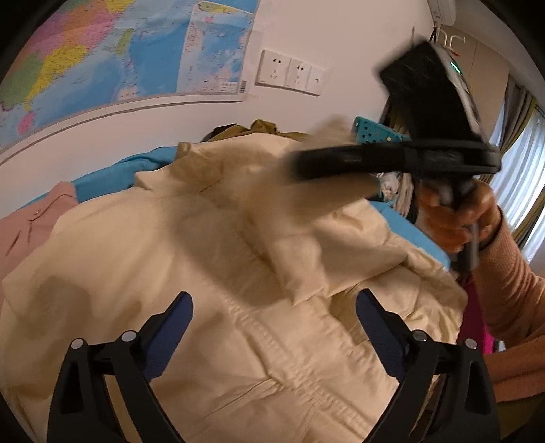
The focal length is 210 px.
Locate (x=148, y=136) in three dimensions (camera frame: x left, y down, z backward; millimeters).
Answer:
(229, -180, -318)

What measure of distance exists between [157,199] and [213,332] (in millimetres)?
201

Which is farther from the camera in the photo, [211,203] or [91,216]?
[211,203]

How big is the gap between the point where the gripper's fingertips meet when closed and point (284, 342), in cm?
9.6

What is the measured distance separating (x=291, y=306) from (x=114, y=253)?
0.671 ft

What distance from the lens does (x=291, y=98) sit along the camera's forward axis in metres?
0.489

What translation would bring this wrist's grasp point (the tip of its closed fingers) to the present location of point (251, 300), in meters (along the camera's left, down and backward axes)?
(0.020, 0.038, -0.086)

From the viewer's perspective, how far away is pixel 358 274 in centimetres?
25.3

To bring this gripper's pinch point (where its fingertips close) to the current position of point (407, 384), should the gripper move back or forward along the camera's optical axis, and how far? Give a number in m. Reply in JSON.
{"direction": "back", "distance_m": 0.089}

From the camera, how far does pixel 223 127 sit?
1.315ft

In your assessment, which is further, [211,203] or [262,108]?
[262,108]

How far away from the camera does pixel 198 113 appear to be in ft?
1.182

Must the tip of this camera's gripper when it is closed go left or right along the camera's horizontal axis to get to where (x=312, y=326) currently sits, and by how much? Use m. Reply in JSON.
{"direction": "right", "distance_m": 0.045}

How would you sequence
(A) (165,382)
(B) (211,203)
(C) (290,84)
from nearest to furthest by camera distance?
(A) (165,382) → (B) (211,203) → (C) (290,84)

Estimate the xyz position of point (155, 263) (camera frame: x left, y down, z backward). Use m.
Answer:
(0.127, 0.035, -0.207)

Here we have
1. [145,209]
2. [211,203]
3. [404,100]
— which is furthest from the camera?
[211,203]

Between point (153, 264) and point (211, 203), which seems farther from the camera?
point (211, 203)

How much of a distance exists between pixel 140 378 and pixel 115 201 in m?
0.252

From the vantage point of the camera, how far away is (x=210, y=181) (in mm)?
316

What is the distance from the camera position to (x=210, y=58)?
0.283m

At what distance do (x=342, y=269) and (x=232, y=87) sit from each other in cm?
40.8

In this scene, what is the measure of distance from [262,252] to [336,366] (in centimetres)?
16.0

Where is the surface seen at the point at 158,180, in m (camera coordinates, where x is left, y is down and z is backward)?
(0.178, -0.082, -0.295)

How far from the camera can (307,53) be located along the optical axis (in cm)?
40.0

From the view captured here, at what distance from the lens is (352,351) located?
7.34 inches

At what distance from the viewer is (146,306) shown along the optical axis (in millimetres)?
171

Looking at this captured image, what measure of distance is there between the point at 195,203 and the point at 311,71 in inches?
19.43
